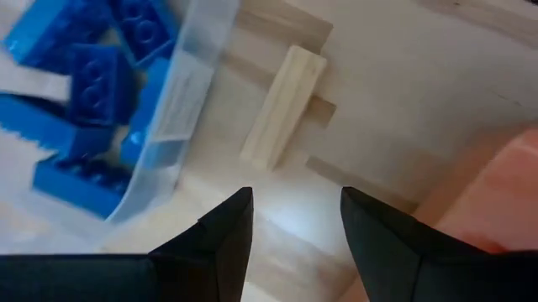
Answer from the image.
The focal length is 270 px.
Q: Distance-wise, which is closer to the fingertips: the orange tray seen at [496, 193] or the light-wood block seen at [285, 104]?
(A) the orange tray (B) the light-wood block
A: (B) the light-wood block
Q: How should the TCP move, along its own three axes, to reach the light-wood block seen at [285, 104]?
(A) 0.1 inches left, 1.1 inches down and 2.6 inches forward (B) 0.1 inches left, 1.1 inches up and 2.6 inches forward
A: (B) 0.1 inches left, 1.1 inches up and 2.6 inches forward
